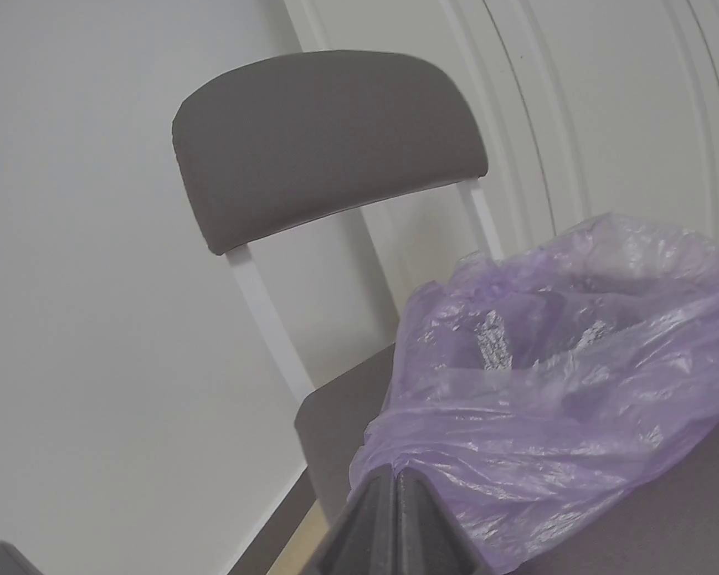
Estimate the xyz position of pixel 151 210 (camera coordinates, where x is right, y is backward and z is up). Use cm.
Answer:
(-39.6, -48.6, 15.3)

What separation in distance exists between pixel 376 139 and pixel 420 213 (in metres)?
0.320

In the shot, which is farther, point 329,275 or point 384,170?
point 329,275

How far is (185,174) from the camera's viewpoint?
25.9 cm

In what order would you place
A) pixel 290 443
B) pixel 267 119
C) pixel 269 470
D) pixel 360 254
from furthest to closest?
pixel 360 254 → pixel 290 443 → pixel 269 470 → pixel 267 119

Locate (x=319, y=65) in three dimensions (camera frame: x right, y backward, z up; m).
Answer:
(-0.053, -0.298, 0.263)

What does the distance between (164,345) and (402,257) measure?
20.85 inches

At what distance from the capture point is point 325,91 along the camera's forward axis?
297 millimetres

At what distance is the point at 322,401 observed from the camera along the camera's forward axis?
0.271 meters

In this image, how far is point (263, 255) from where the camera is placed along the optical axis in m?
0.679

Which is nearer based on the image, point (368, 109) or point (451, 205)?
point (368, 109)

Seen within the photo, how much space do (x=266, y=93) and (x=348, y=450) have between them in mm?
350

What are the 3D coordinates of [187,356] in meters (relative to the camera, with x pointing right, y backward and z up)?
(-0.328, -0.495, -0.121)

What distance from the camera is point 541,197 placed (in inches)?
18.67

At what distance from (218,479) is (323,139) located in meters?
0.608

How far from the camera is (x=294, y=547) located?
50.2cm

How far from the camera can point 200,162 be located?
0.839 feet

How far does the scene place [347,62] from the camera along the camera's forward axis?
0.309m

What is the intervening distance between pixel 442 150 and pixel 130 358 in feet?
1.890

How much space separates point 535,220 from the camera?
494 mm

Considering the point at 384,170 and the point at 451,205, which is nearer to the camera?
the point at 384,170

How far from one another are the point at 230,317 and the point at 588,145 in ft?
2.532

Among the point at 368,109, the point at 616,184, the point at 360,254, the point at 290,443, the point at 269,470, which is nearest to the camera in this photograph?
the point at 368,109
